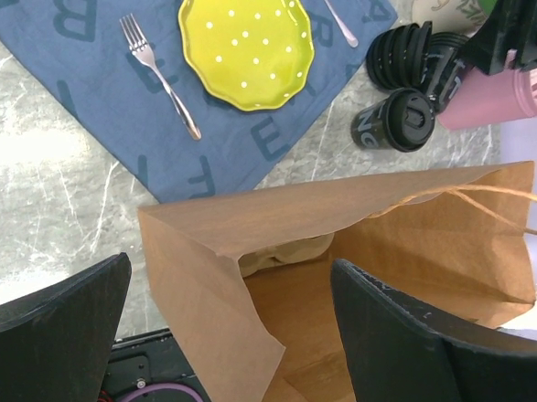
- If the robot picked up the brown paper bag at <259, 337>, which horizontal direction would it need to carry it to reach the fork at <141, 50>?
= left
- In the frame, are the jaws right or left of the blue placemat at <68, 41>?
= right
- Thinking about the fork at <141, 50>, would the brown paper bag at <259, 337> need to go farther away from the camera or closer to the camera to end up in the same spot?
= farther
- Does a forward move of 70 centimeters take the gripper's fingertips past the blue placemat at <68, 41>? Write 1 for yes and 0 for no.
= 1
